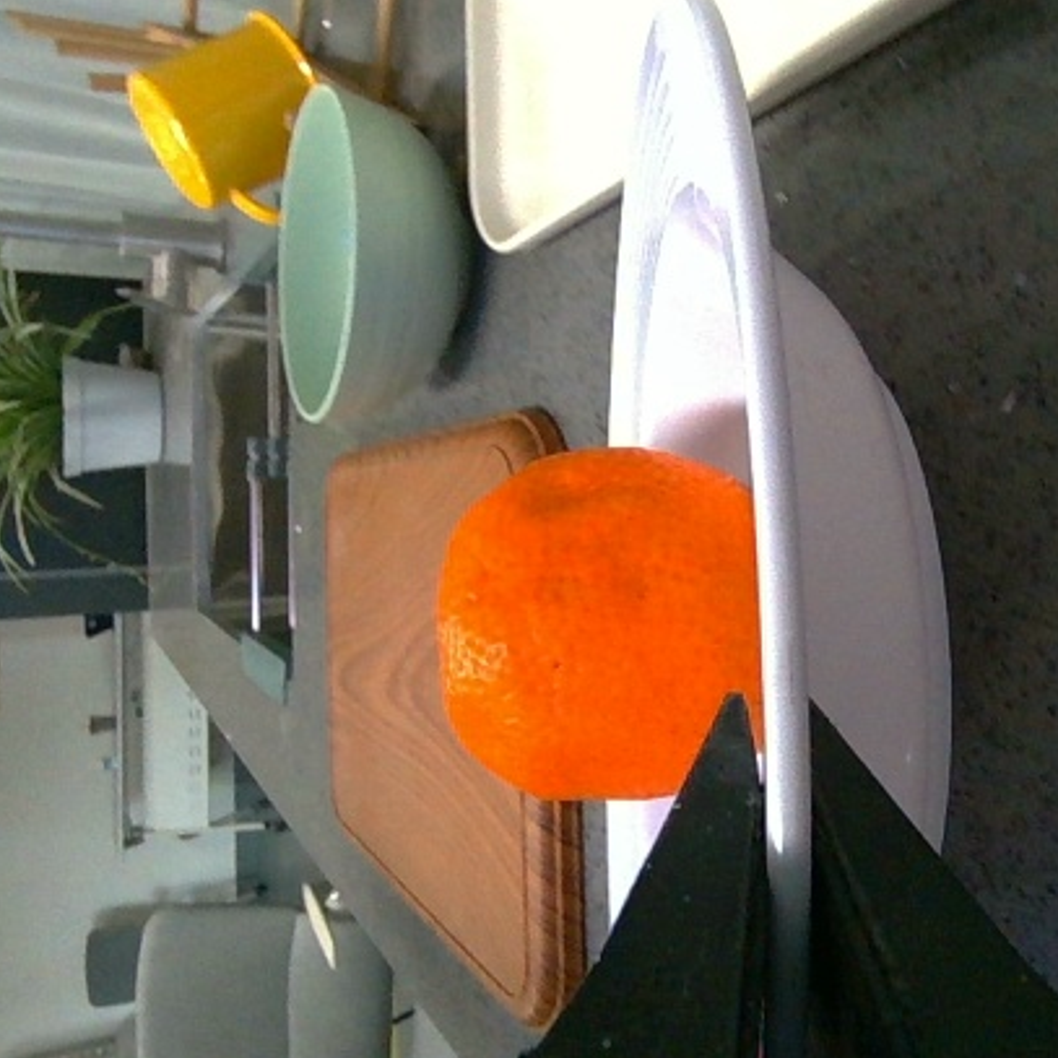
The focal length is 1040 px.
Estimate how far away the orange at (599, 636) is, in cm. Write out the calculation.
Actual span: about 5.8 cm
Edge pixels: (599, 448), (599, 796)
Span in pixels = 796 - 448 = 348 px
Distance from the camera = focal length * actual span / span in pixels = 1040 * 5.8 / 348 = 17.3 cm
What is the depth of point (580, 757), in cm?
16.3
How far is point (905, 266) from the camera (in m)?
0.21
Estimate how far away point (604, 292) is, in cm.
33.0
